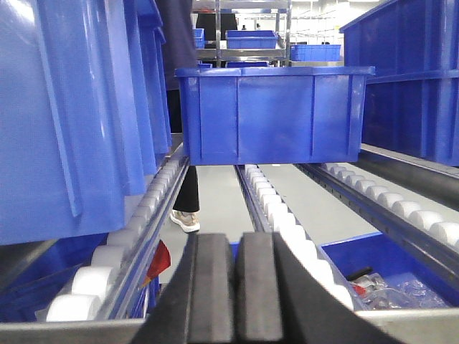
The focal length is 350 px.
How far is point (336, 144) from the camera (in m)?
0.644
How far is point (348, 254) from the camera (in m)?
1.038
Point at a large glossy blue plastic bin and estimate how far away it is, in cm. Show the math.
Pixel: (260, 115)
Opposite edges: (182, 117), (361, 113)
Apparent size = sqrt((361 - 182)^2 + (117 - 113)^2) = 179 px
Physical size: about 32.0 cm
Distance from the camera = focal length * physical size / apparent size = 350 * 32.0 / 179 = 62.6 cm
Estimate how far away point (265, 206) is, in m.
0.448
